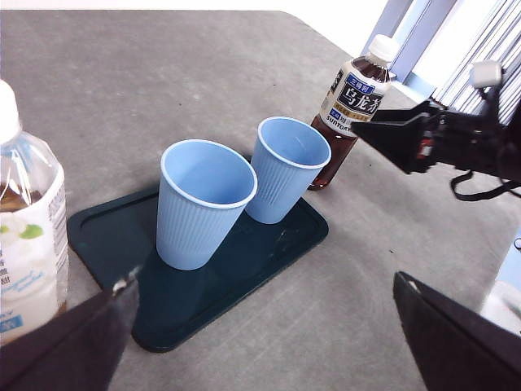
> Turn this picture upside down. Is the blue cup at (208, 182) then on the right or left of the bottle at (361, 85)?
right
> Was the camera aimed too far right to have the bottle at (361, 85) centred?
no
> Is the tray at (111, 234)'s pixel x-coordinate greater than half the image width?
no
